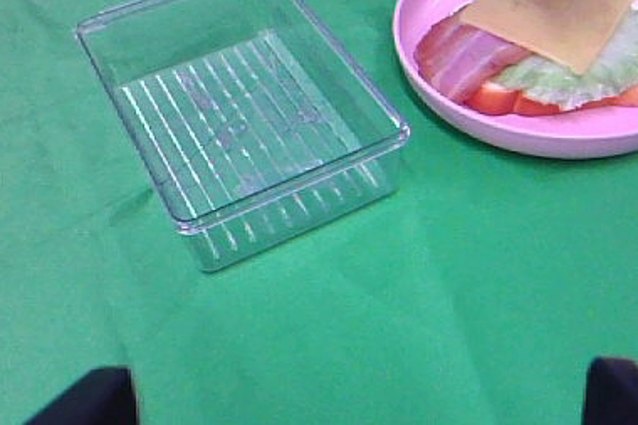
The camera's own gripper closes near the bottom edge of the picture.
<question>Along the approach direction, how far must the gripper still advance to reach the sandwich?</question>
<answer>0.396 m.</answer>
<question>Relative to the gripper, how far over to the left or right is the sandwich?</question>
<answer>0.130 m to the right.</answer>
<question>Test item: indicate whether the ribbed tub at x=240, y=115 is located left or right of the gripper.</question>
<answer>Left.</answer>
<question>How much approach distance remains between the fingertips and the ribbed tub?</question>
<answer>0.403 m.</answer>
